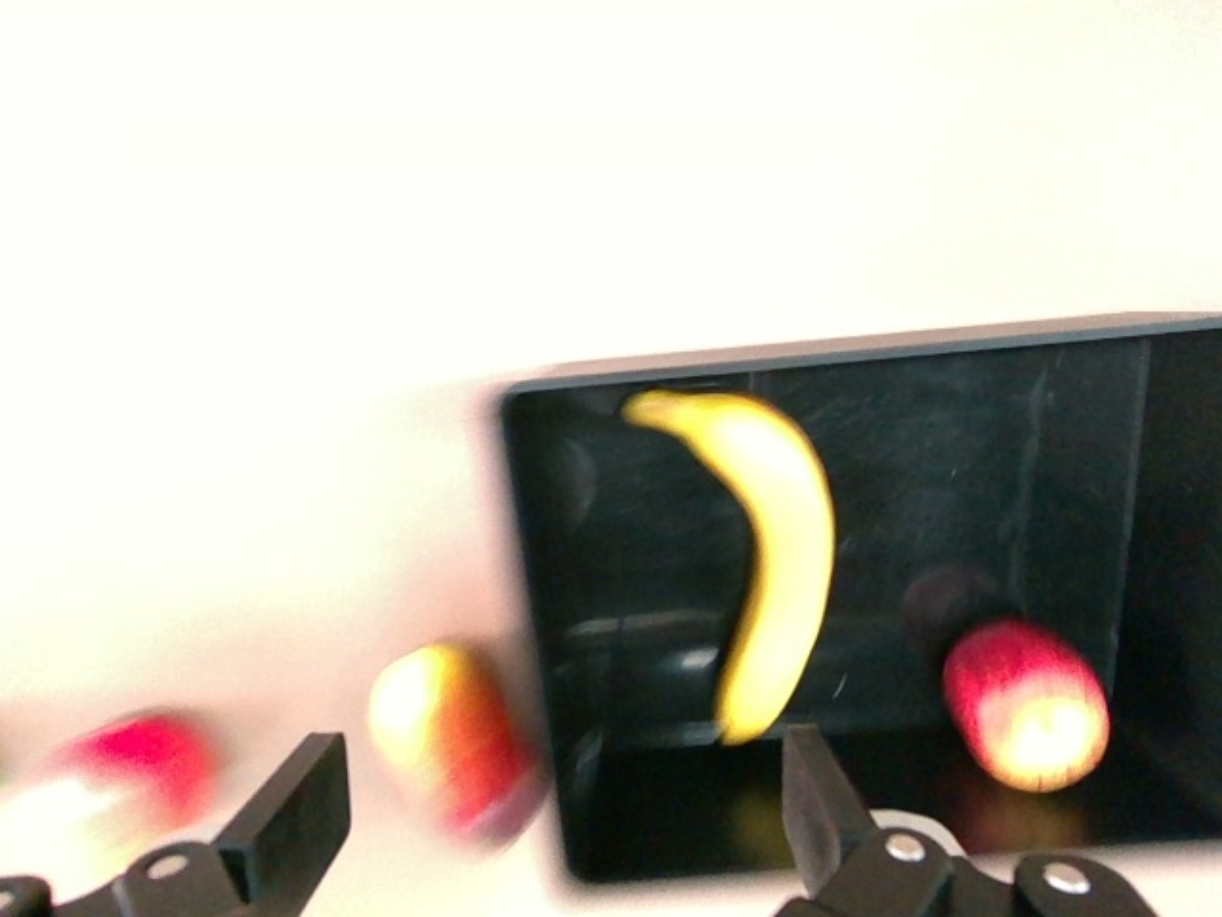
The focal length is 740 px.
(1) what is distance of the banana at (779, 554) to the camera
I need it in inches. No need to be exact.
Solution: 14 inches
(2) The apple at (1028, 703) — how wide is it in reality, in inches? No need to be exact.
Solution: 3 inches
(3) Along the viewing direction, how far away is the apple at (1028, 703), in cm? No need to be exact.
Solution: 35 centimeters
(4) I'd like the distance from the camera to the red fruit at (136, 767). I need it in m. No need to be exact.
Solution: 0.38 meters
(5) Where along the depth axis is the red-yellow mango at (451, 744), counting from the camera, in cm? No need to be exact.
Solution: 37 centimeters
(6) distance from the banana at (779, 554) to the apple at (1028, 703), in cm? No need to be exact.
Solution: 14 centimeters
